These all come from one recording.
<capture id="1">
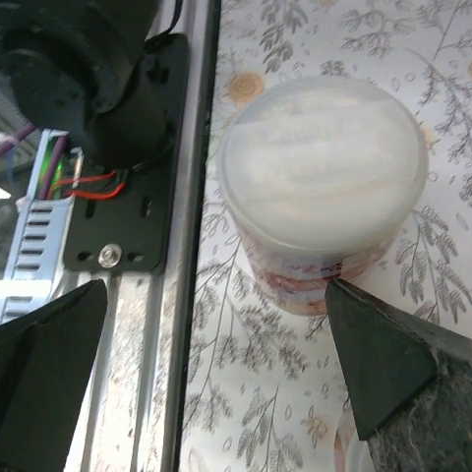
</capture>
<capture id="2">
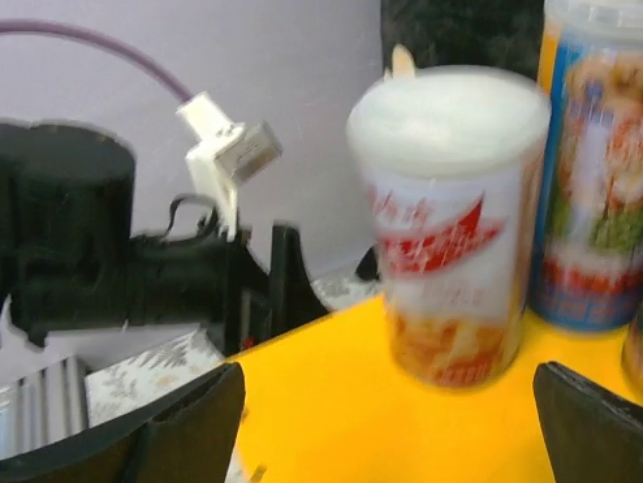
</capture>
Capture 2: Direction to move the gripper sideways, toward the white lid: right.
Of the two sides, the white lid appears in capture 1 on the right.
